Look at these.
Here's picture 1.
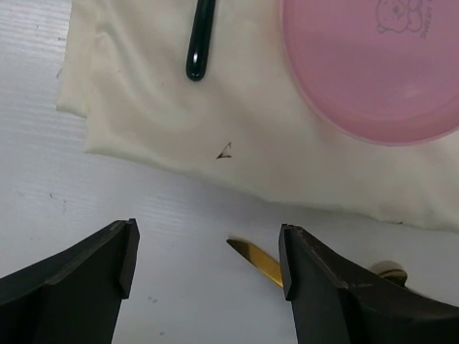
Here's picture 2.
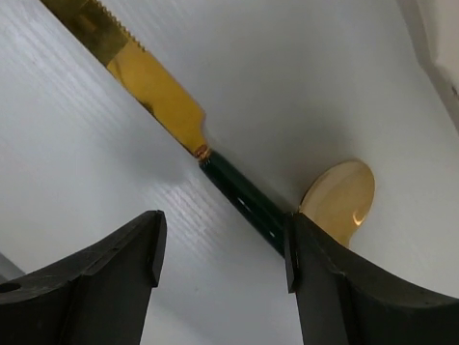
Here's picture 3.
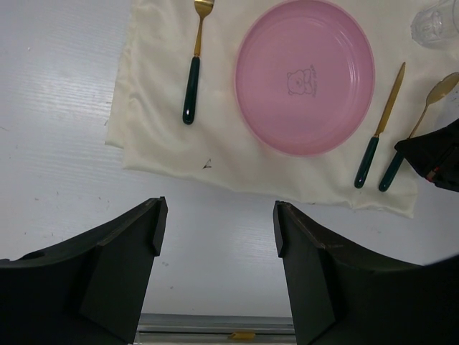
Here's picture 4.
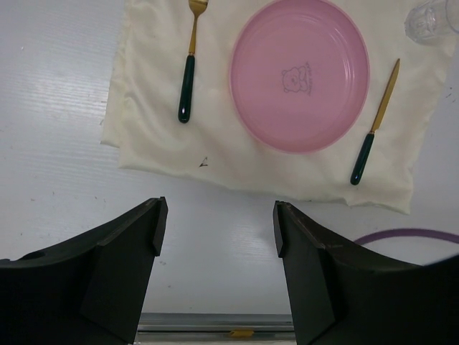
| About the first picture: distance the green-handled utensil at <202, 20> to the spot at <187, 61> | 0.03 m |
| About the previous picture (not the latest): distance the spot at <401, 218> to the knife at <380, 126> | 0.17 m |
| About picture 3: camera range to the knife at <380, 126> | 0.42 m |
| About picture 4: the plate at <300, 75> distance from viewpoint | 0.39 m |
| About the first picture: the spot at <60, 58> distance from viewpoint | 0.28 m |
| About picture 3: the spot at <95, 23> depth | 0.33 m |
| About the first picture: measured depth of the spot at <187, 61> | 0.29 m |
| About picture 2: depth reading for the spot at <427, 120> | 0.15 m |
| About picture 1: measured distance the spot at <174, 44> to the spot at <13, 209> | 0.19 m |
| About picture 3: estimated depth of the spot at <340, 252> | 0.08 m |
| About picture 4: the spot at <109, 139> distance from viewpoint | 0.36 m |
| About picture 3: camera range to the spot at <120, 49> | 0.34 m |
